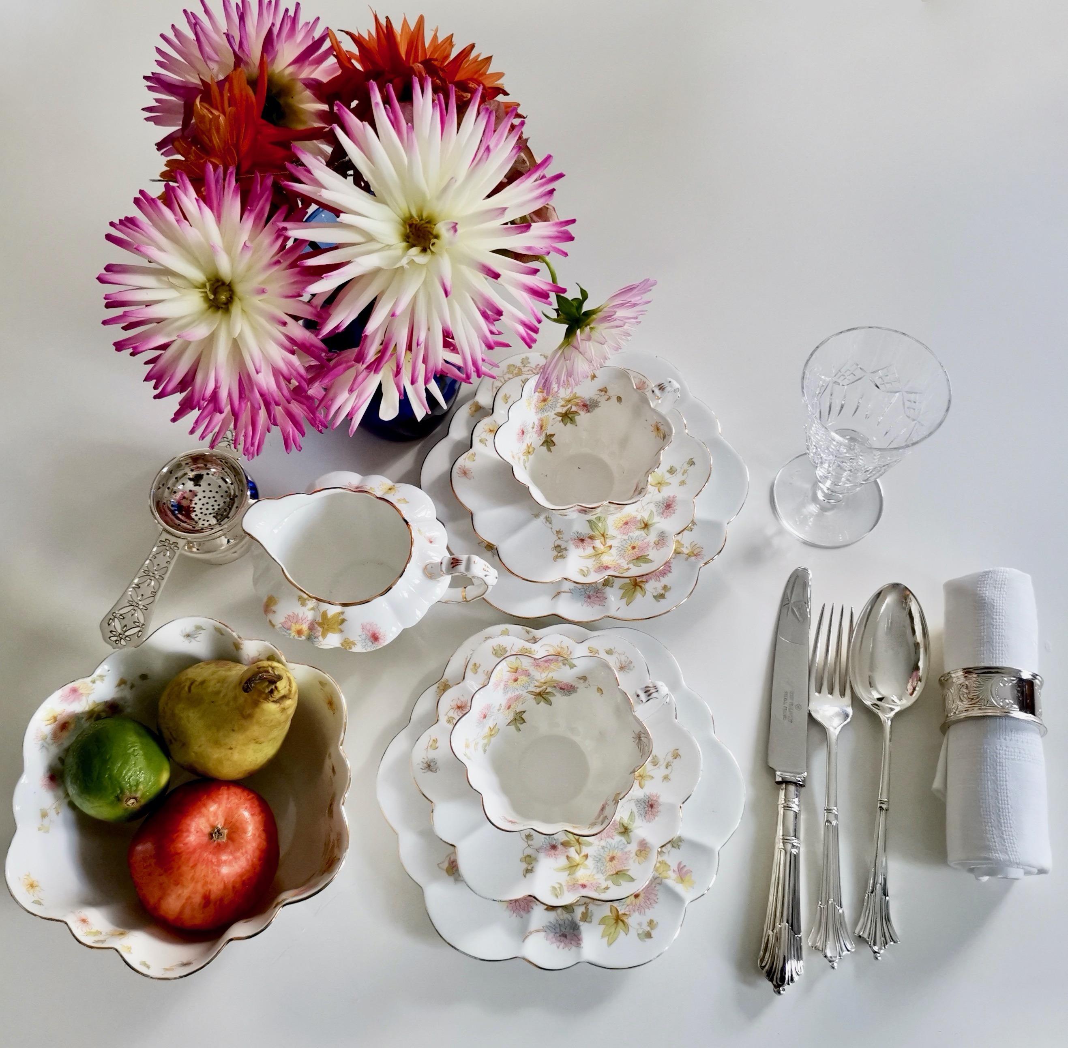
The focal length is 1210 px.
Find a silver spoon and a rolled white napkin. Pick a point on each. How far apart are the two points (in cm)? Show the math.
Silver spoon: pixel (888, 695), depth ≈ 59.7 cm
Rolled white napkin: pixel (993, 744), depth ≈ 57.4 cm
Difference across the image ≈ 4.8 cm
Depth difference = 59.7 − 57.4 = 2.3 cm
Straight-line distance = √(difference across the image² + depth difference²) = √(4.8² + 2.3²) = 5.3 cm
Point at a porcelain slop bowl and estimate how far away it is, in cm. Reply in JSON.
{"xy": [95, 851], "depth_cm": 53.0}
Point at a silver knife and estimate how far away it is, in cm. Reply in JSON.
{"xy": [790, 785], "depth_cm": 58.2}
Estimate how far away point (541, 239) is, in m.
0.45
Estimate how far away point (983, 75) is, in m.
0.77
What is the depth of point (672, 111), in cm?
74.0
